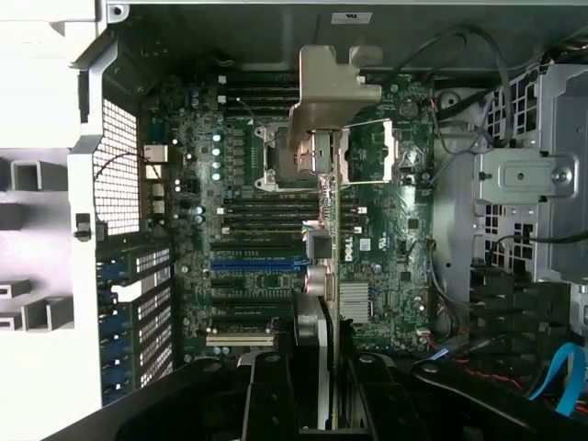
Q: Could you estimate how far the point at (394, 248) is from the camera?
1. 29.3 inches
2. 15.7 inches
A: 2. 15.7 inches
Q: Would you say the point at (64, 275) sits under 7 inches away from the camera?
1. No
2. Yes
A: 1. No
Q: Report the depth value at the point at (398, 128).
1. 15.4 inches
2. 9.0 inches
A: 1. 15.4 inches
Q: Order the point at (41, 264) and the point at (582, 82) by distance to the camera: which is closest?
1. the point at (582, 82)
2. the point at (41, 264)
A: 1. the point at (582, 82)
